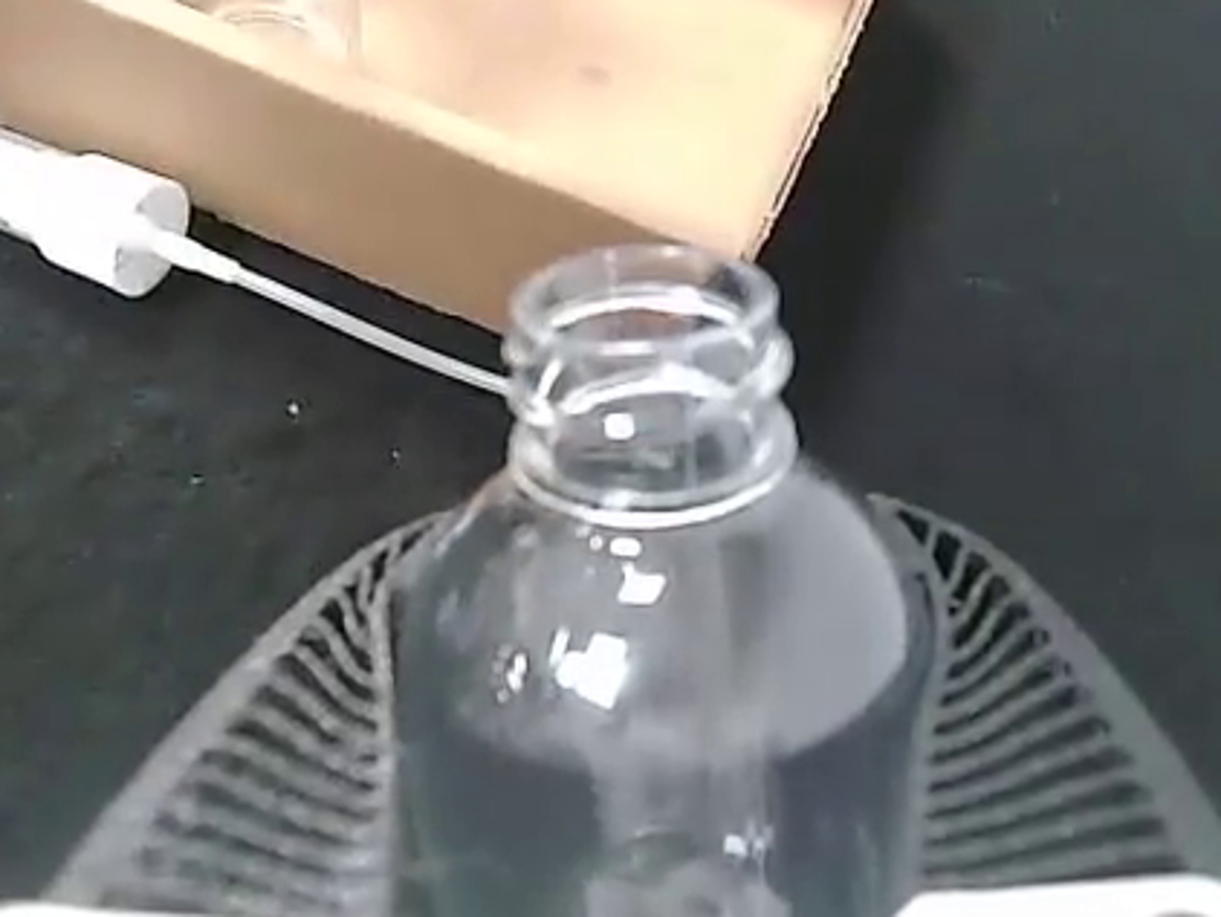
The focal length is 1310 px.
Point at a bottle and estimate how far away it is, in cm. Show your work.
Pixel: (664, 640)
Opposite edges: (397, 634), (930, 634)
Size in the image = 930 - 397 = 533 px
True size ≈ 5.2 cm
Depth = focal length · true size / size in the image = 1310 · 5.2 / 533 = 12.8 cm
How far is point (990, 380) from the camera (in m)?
0.27
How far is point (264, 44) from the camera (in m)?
0.23
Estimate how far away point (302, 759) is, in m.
0.12
